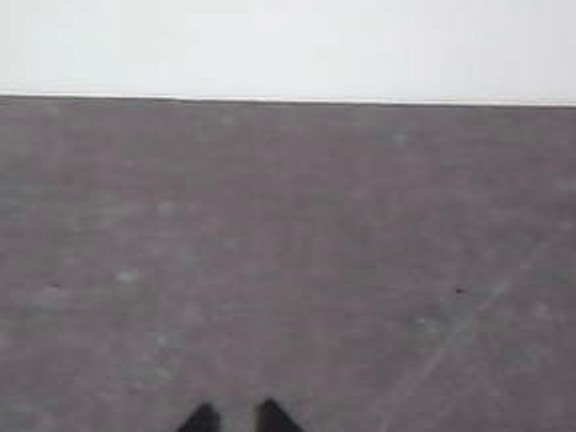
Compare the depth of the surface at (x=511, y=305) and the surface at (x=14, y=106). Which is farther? The surface at (x=14, y=106).
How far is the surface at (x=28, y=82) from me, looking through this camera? 733 mm.
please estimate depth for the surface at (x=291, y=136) 698 mm.
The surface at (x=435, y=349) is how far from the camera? 464 mm.
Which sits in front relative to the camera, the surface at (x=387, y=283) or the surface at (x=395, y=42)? The surface at (x=387, y=283).
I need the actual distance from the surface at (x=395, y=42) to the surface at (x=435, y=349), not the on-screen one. 345 mm.
